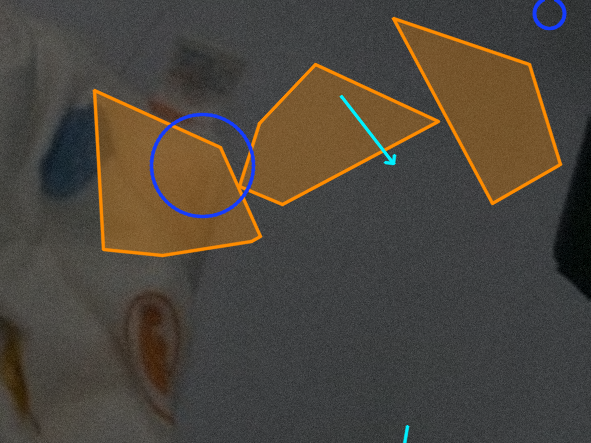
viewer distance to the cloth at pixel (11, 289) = 16 cm
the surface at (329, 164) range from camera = 26 cm
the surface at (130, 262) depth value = 16 cm
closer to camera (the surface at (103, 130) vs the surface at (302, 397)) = The surface at (103, 130)
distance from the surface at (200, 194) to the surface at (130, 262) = 4 cm
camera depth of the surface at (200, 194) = 19 cm
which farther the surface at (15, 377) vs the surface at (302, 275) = The surface at (302, 275)
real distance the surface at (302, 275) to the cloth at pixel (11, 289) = 10 cm
